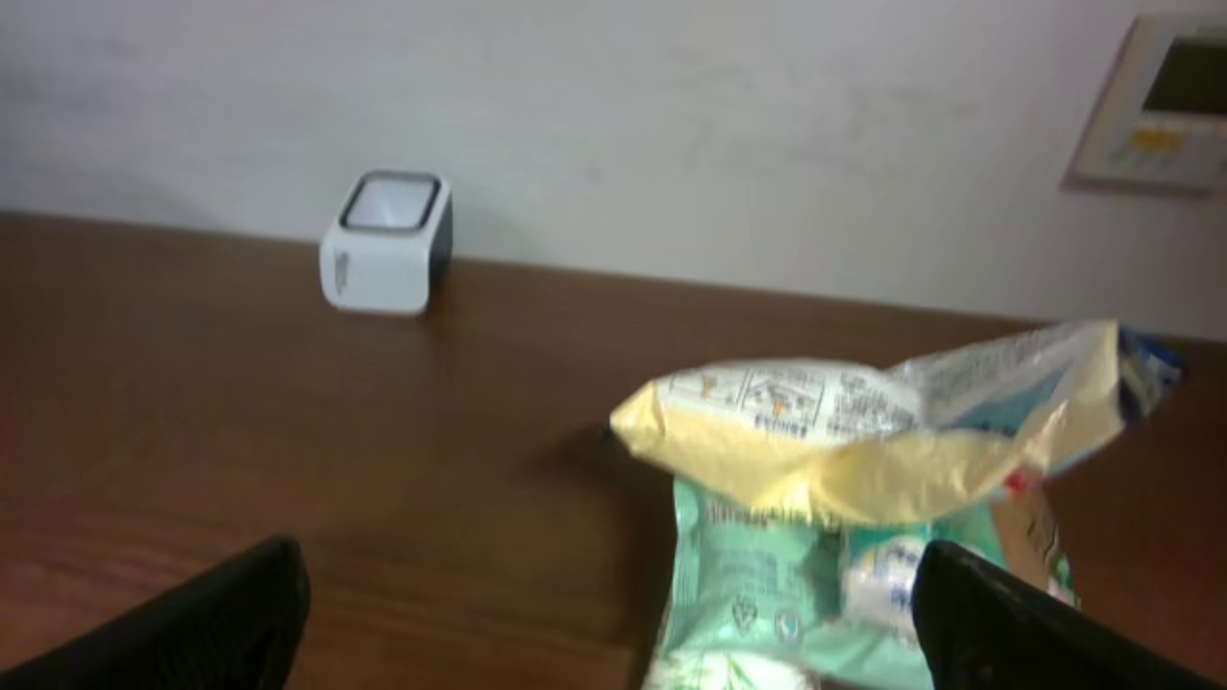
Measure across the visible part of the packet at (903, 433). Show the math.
Actual span ~ 17.2 cm
Opposite edges: (655, 462), (1154, 405)
Apparent span = sqrt((1154 - 655)**2 + (462 - 405)**2) = 502 px
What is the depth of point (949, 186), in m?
0.56
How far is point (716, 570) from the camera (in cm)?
24.4
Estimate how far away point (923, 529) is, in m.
0.23
